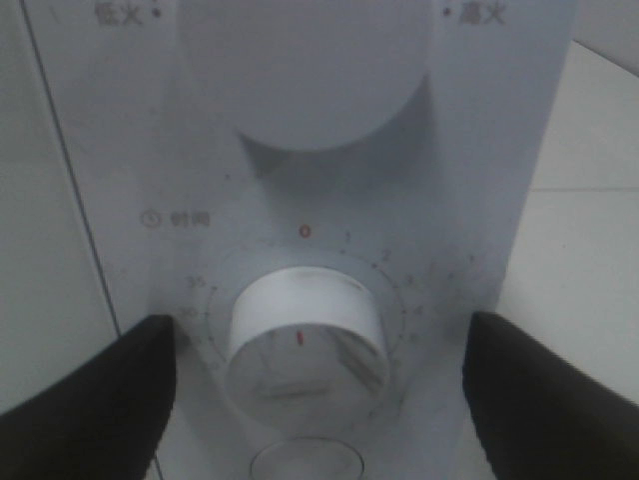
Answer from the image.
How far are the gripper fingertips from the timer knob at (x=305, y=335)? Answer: 0.7 in
